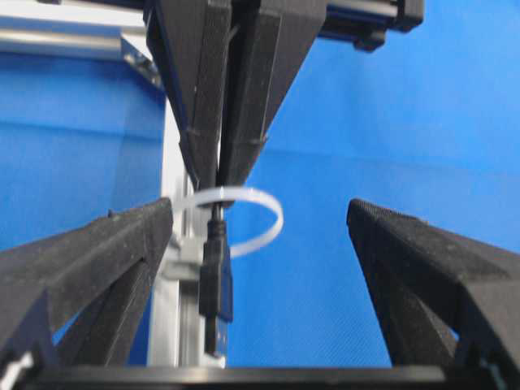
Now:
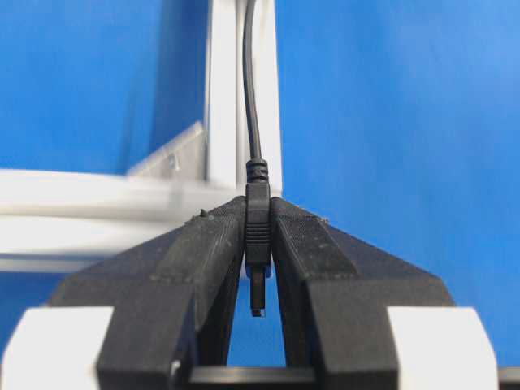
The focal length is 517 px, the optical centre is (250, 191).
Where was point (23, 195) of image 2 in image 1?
out of view
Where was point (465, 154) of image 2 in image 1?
out of view
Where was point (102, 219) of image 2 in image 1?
out of view
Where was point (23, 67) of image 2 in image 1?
out of view
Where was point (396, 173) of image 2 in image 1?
out of view
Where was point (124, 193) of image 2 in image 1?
out of view
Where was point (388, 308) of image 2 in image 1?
moved
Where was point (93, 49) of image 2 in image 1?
out of view
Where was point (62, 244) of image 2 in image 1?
out of view
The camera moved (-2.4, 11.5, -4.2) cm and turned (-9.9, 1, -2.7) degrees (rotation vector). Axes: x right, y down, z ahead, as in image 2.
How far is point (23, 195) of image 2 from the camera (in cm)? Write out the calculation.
In image 1: out of view, so can't triangulate
Depth by eye ≈ 17.8 cm
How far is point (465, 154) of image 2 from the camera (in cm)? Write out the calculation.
In image 1: out of view, so can't triangulate
Depth by eye ≈ 26.8 cm
